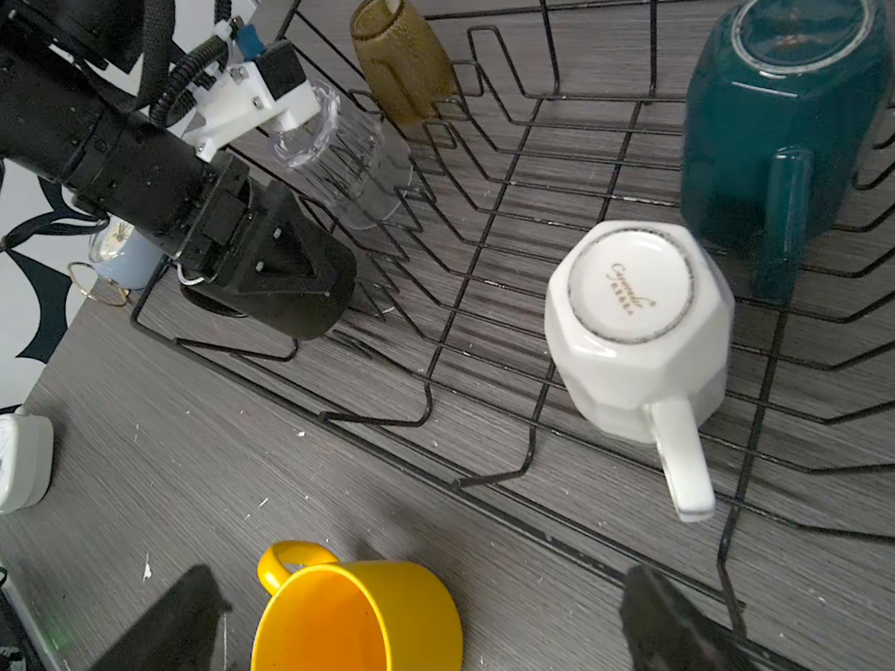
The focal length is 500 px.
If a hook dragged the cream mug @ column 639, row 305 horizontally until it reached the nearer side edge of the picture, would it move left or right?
Right

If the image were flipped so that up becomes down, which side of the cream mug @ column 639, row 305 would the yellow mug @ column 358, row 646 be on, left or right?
Left

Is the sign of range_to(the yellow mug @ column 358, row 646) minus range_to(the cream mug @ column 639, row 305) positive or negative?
Positive

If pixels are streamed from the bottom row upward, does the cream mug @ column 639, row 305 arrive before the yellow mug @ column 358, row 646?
No

